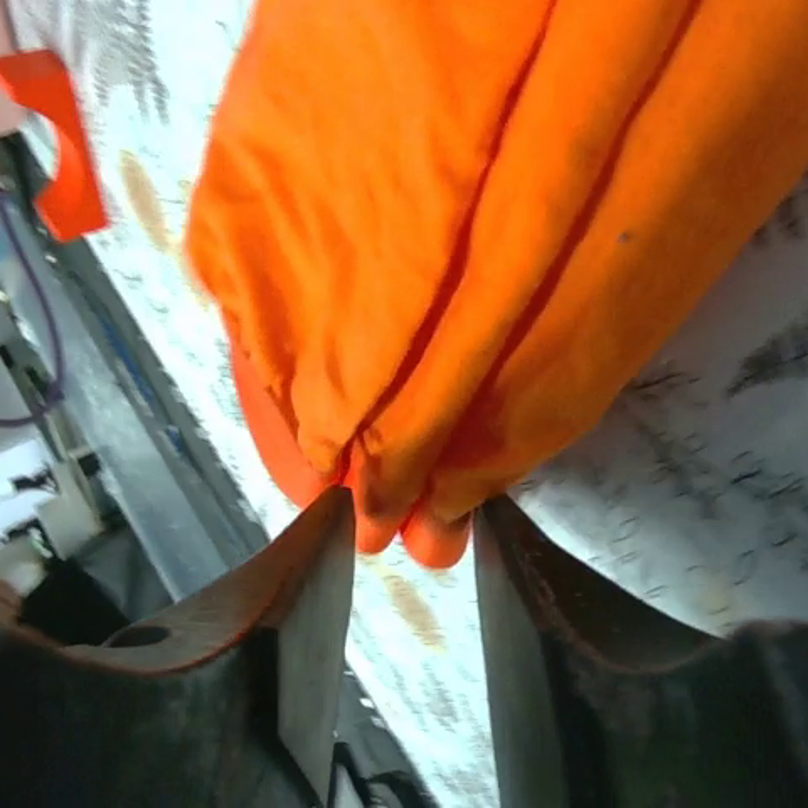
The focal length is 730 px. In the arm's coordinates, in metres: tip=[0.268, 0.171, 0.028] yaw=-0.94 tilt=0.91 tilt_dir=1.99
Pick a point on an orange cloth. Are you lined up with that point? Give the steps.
Orange cloth: at (502, 169)
Where the gripper would land if lowered straight down: (413, 501)
Error right in the picture ≈ 0.014 m
Error up in the picture ≈ 0.074 m
Picture right, in the arm's axes = (cos(yaw), sin(yaw)) = (cos(-0.94), sin(-0.94)) = (0.590, -0.808)
Picture up, in the arm's axes = (-sin(yaw), cos(yaw)) = (0.808, 0.590)
Move = error right · picture right + error up · picture up = 0.014 · (0.590, -0.808) + 0.074 · (0.808, 0.590) = (0.068, 0.032) m
Target = tip + move = (0.268, 0.171) + (0.068, 0.032) = (0.336, 0.203) m
Length of the move = √(0.068² + 0.032²) = 0.075 m
Lined up (within 0.02 m)? 0.075 ≥ 0.02, so no
